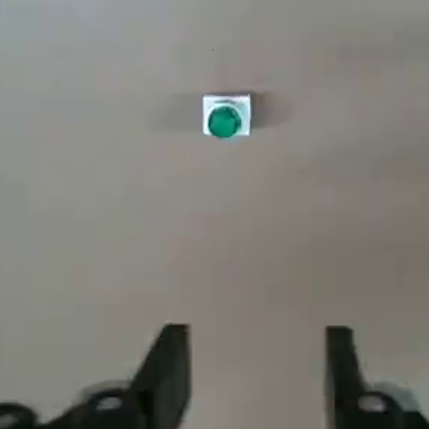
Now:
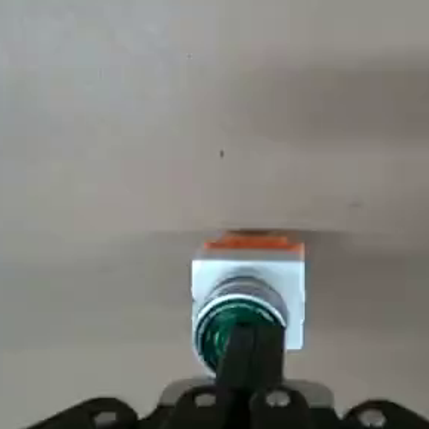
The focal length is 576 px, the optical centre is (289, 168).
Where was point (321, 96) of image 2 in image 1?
[257, 29]
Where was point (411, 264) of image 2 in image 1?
[302, 107]
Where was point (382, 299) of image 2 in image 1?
[289, 124]
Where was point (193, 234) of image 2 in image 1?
[200, 95]
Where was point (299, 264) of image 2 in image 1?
[247, 100]
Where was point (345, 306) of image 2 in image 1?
[272, 128]
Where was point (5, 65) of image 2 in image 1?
[111, 19]
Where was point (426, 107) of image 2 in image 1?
[304, 33]
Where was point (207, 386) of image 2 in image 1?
on the gripper
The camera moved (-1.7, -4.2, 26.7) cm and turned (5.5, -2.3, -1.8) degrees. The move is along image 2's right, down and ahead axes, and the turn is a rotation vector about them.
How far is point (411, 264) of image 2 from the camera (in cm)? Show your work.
Match in image 1: (302, 107)
Lens distortion: small
Without the rotation = (302, 107) rotated by (-5.5, 2.3, 1.8) degrees = (326, 163)
Disparity in y = 163 - 264 = -101 px
Pixels from centre = 163 - 168 = -5 px
Depth = (focal length × move down - pixels from centre × move ahead) / disparity = (576 × (-4.2) - (-5) × 26.7) / (-101) = (-2419.2 - (-133.5)) / (-101) = -2285.7 / (-101) = 22.6 cm
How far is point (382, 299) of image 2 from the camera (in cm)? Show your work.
Match in image 1: (289, 124)
Lens distortion: small
Without the rotation = (289, 124) rotated by (-5.5, 2.3, 1.8) degrees = (313, 180)
Disparity in y = 180 - 299 = -119 px
Pixels from centre = 180 - 168 = 12 px
Depth = (focal length × move down - pixels from centre × move ahead) / disparity = (576 × (-4.2) - 12 × 26.7) / (-119) = (-2419.2 - 320.4) / (-119) = -2739.6 / (-119) = 23.0 cm
